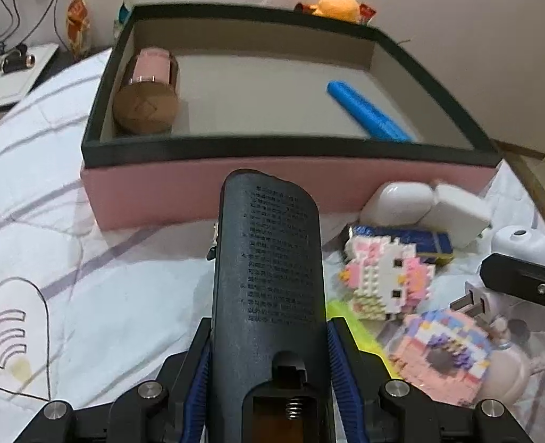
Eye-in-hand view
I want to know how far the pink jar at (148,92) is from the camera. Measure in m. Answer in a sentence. From the viewpoint of this photo, the pink jar at (148,92) is 0.189 m away.
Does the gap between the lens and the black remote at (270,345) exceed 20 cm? no
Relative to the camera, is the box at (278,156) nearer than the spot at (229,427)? no
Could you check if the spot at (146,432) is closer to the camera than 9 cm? yes
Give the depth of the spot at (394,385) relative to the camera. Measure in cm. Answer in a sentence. From the viewpoint of this photo, the spot at (394,385) is 7.2 cm away.
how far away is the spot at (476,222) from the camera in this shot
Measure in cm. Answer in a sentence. In this image, the depth of the spot at (476,222) is roughly 19.5 cm.
